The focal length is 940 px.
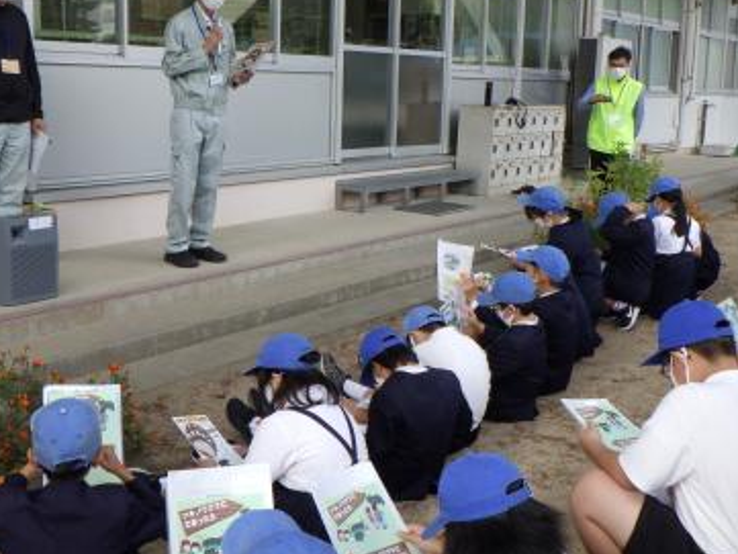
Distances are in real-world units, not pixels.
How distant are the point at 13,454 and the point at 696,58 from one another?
15147 millimetres

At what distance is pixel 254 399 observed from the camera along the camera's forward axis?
3.49 meters

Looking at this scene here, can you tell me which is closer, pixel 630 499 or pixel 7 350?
pixel 630 499

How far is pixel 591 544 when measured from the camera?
9.67 feet

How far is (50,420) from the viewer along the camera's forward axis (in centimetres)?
246

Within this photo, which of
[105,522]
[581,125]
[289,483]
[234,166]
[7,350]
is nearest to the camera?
[105,522]

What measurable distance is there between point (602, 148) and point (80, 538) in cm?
741

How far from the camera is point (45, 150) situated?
5.58 metres

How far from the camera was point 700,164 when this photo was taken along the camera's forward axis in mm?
14090

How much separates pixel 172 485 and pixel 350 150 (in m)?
6.43

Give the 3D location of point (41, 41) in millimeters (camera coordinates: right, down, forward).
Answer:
(-2077, -1493, 5776)

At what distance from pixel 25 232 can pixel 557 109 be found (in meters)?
7.08

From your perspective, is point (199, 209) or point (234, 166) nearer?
point (199, 209)

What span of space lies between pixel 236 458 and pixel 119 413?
470mm

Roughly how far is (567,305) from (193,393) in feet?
6.30

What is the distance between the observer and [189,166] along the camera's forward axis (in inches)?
223

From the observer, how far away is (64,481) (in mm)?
2500

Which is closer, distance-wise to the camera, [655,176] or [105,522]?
[105,522]

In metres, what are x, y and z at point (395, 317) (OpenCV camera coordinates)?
(0.17, 0.26, 6.10)

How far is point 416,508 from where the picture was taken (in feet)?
12.1

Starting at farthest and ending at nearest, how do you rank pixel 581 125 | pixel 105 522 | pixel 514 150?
pixel 581 125 > pixel 514 150 > pixel 105 522

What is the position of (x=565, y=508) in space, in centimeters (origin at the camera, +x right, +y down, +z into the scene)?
(77, 91, 380)

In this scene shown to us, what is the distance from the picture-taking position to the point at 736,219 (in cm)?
1115
